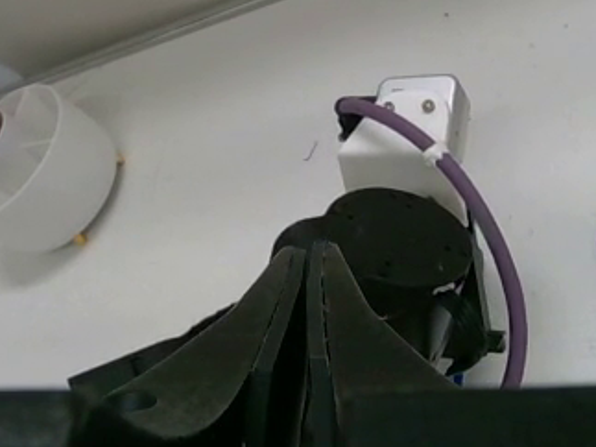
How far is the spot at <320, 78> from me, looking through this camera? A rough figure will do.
Along the camera's viewing axis, the spot at <320, 78> is 64 cm out.
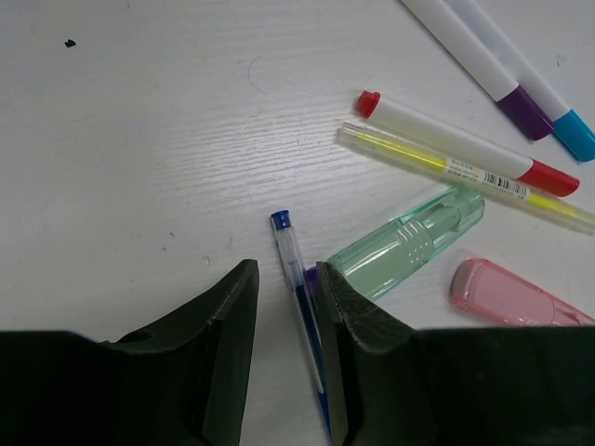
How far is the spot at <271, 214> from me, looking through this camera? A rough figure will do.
Along the camera's viewing axis, the spot at <271, 214> is 17 cm out.
